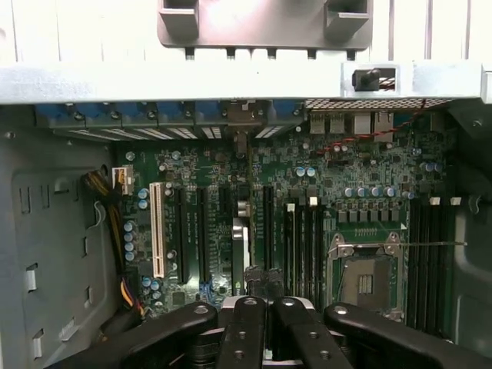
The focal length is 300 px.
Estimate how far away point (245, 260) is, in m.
0.219
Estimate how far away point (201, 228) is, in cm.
28.3
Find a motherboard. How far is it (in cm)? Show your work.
Position in the image: (297, 211)
Edge pixels: (124, 215), (410, 215)
Span in pixels = 410 - 124 = 286 px
True span ≈ 27.4 cm
Depth = focal length · true span / span in pixels = 300 · 27.4 / 286 = 28.7 cm
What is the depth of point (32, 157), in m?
0.164
